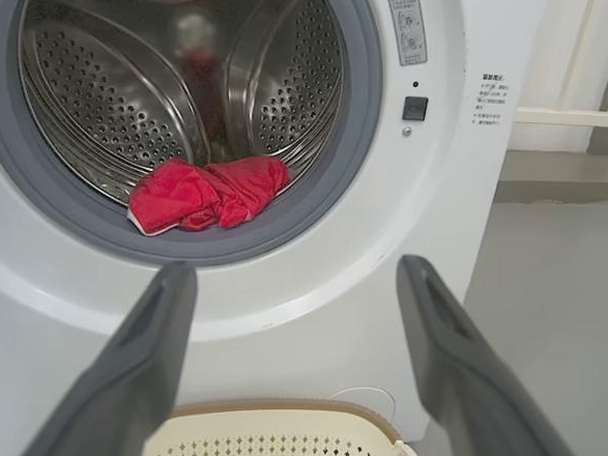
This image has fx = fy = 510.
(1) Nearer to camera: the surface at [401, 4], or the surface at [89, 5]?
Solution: the surface at [401, 4]
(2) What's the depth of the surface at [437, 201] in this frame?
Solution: ~46.9 cm
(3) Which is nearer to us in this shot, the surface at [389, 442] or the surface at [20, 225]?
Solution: the surface at [20, 225]
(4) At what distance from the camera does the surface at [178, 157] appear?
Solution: ~77.5 cm
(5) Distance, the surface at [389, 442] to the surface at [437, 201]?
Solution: ~24.5 cm
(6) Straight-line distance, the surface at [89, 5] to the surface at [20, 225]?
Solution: ~36.8 cm
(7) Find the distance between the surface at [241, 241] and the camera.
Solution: ~47.7 cm
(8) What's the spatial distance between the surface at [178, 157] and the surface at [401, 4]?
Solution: ~47.7 cm
